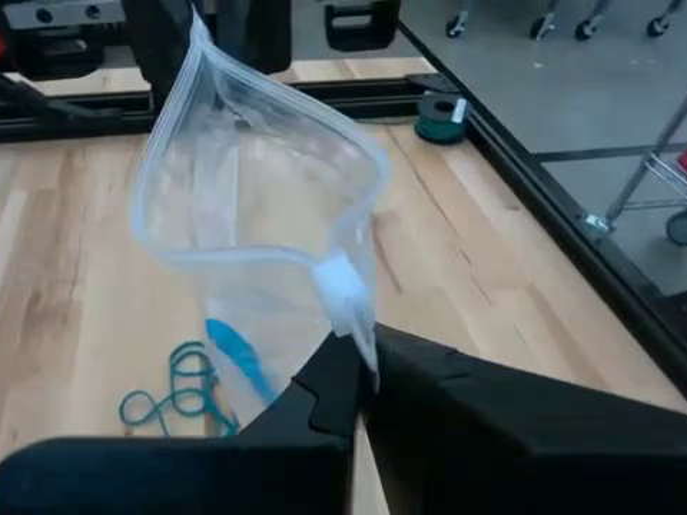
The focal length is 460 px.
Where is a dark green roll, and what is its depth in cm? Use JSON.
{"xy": [442, 108], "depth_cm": 58.7}
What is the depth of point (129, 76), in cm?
63.7
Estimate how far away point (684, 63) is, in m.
2.64
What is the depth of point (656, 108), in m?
2.27
